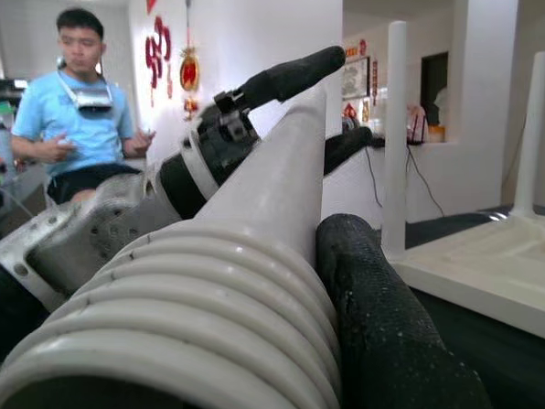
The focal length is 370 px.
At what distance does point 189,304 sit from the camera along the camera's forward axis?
6.4cm

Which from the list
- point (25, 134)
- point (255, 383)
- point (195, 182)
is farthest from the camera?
point (25, 134)

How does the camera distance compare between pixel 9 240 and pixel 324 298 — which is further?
pixel 9 240

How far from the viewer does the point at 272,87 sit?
218mm

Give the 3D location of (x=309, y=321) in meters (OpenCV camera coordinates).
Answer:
(0.007, 0.021, 0.068)

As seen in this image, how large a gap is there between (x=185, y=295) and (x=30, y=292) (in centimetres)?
21.0

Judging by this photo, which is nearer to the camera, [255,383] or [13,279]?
[255,383]

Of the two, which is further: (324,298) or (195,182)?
(195,182)

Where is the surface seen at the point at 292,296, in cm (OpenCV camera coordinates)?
(0.4, 1.7, 6.9)

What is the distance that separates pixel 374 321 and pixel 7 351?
25.0 centimetres

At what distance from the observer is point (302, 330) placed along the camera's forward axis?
0.068m

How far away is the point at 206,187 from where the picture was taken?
0.217 m

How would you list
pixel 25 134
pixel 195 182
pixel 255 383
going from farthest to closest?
1. pixel 25 134
2. pixel 195 182
3. pixel 255 383

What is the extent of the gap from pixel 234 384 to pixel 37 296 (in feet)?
0.714

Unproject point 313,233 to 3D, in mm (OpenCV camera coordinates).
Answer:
(11, 8, 97)

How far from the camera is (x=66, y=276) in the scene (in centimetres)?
22.5

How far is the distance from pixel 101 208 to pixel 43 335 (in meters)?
0.169

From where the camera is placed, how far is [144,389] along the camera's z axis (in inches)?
2.44

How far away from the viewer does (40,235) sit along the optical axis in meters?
0.224

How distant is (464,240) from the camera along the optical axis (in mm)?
561

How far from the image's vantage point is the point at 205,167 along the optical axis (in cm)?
21.7

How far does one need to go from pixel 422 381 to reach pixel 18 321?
0.810ft
